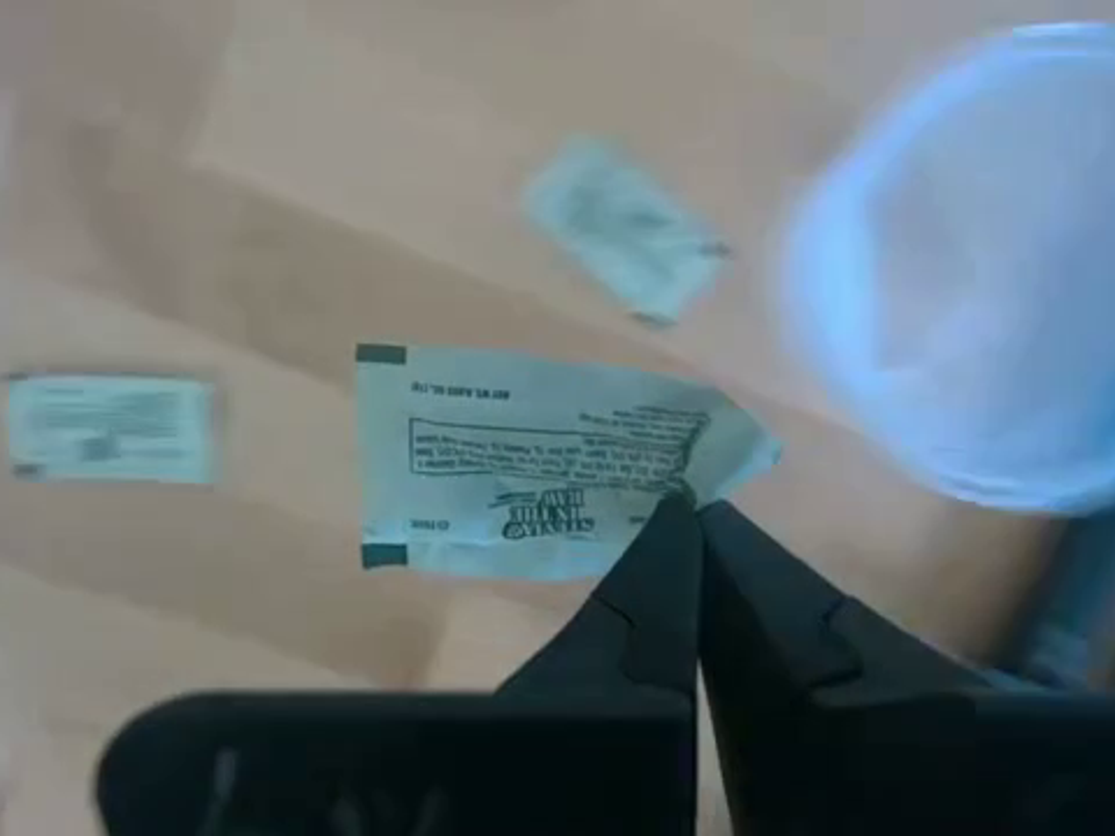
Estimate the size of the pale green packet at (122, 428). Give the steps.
Actual span ≈ 6.3 cm
Endpoints: (9, 425), (213, 431)
Span in the image = sqrt((213 - 9)^2 + (431 - 425)^2) = 204 px
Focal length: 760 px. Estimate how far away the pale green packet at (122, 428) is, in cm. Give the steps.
Distance from the camera = focal length * actual span / span in the image = 760 * 6.3 / 204 = 23.5 cm
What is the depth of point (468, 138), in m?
0.23
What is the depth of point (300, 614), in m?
0.25
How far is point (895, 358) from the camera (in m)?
0.26
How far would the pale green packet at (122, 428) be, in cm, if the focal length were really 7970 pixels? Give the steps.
Distance from the camera = focal length * actual span / span in the image = 7970 * 6.3 / 204 = 246.1 cm
